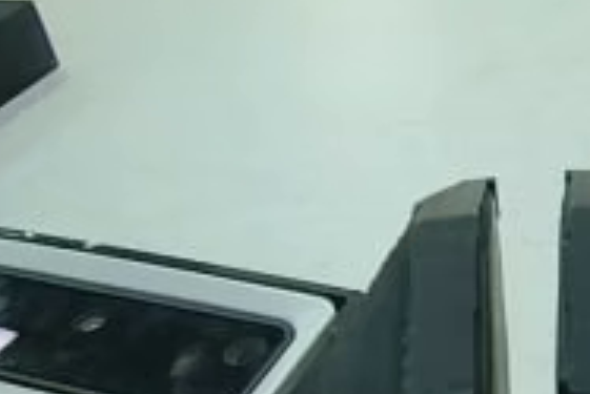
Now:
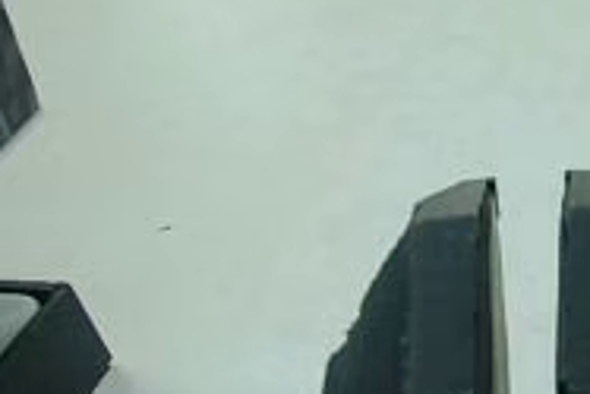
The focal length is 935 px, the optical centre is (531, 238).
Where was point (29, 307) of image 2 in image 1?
[326, 309]
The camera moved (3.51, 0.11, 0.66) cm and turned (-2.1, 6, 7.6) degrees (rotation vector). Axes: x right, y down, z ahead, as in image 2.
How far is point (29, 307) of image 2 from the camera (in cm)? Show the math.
Match in image 1: (326, 309)
Lens distortion: small
Corrected for the turn = (326, 309) rotated by (2.1, -6, -7.6) degrees = (231, 310)
Parallax in x = 231 − 29 = 202 px
Pixels from centre = 231 − 531 = -300 px
Depth = (focal length × move right − pixels from centre × move ahead) ÷ parallax = (935 × 3.51 − (-300) × 0.66) ÷ 202 = (3281.85 − (-198)) ÷ 202 = 3479.85 ÷ 202 = 17.2 cm
